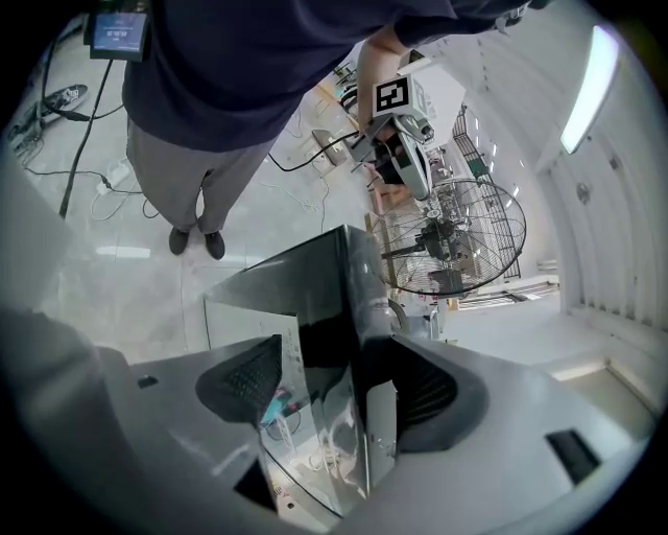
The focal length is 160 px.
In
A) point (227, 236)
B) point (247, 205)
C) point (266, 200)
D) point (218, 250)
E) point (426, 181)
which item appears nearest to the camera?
point (426, 181)

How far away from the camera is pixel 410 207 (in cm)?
233.7

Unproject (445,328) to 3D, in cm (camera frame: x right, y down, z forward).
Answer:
(171.2, 106.7, 211.2)

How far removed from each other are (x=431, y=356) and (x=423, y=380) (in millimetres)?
15

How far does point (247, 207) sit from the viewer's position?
3.507ft

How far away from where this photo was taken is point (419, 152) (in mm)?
215

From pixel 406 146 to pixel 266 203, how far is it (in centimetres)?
125.4

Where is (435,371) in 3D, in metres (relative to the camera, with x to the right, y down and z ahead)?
(0.050, 0.056, 0.063)

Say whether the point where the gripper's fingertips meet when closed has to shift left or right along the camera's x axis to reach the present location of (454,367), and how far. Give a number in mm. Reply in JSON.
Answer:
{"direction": "right", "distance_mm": 64}

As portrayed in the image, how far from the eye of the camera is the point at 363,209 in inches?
96.74

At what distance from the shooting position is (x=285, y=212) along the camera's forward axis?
1322 mm

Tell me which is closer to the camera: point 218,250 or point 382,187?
point 218,250

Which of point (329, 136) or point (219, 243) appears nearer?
point (219, 243)

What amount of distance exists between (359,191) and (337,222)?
101.4 centimetres

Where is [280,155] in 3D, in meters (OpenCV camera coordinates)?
(-0.579, -1.082, 1.386)

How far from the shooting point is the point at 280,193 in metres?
1.312

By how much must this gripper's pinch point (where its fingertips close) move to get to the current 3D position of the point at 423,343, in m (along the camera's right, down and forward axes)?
(0.064, 0.002, -0.016)

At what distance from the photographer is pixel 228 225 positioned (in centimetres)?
93.7

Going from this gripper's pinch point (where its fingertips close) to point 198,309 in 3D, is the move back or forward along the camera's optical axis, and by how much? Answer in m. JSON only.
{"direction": "forward", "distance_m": 0.603}

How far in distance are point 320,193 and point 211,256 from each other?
4.304 feet

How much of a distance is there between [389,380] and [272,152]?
1.830 m

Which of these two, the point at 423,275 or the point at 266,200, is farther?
the point at 423,275

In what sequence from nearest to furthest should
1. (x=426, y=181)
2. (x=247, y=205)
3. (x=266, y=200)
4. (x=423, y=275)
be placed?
(x=426, y=181) < (x=247, y=205) < (x=266, y=200) < (x=423, y=275)

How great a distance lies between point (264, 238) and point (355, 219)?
137.2cm

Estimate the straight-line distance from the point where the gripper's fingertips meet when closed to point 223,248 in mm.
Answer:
1021

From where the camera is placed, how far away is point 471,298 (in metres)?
4.312

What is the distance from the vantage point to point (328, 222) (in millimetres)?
1720
